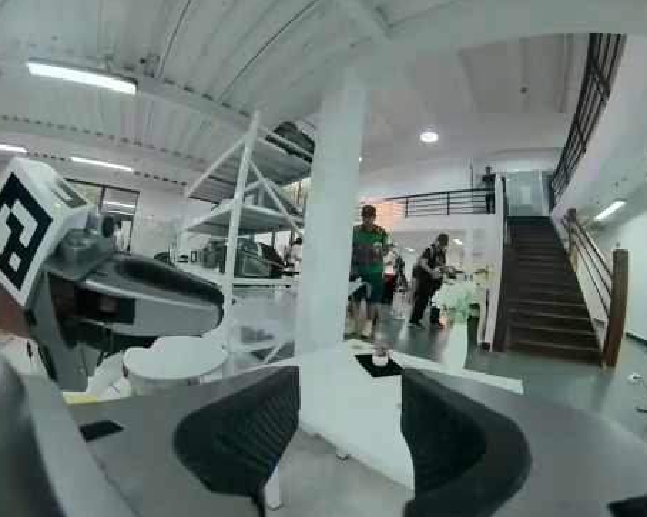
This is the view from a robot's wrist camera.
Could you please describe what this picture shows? It shows a wide-angle indoor view past a gripper's dark fingers, with white tables, a white shelving unit, several people and a staircase leading up to a railed upper level.
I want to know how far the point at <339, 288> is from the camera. 1.36 m
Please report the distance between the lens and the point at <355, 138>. 1.41 m
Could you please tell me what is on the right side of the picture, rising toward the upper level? It is a staircase with dark steps.
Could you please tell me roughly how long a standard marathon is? A standard marathon is about 42.2 kilometres, or 26.2 miles, long.
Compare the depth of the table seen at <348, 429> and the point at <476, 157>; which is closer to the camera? the table seen at <348, 429>
